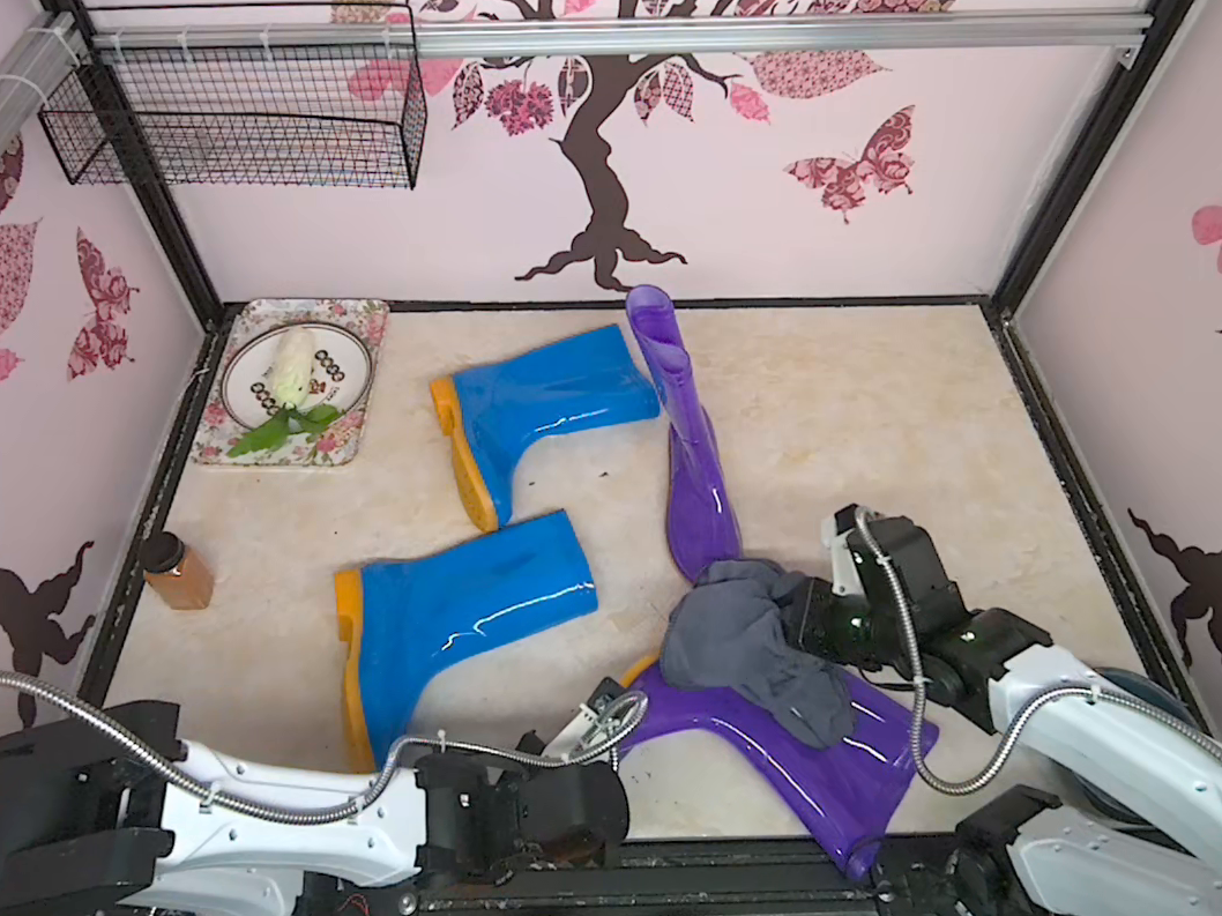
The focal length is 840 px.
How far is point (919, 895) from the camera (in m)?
0.749
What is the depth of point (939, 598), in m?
0.666
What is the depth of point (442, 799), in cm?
57.4
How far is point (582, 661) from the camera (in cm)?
89.5
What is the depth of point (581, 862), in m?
0.598
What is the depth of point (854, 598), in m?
0.756
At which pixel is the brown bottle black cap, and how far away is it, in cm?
(180, 576), 87.6 cm
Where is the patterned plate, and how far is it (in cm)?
(341, 370), 114.2 cm
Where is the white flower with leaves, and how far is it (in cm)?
(292, 356), 110.8 cm
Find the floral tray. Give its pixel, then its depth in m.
(224, 431), 1.086 m
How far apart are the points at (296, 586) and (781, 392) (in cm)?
65.8
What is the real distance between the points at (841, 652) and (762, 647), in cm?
7.9
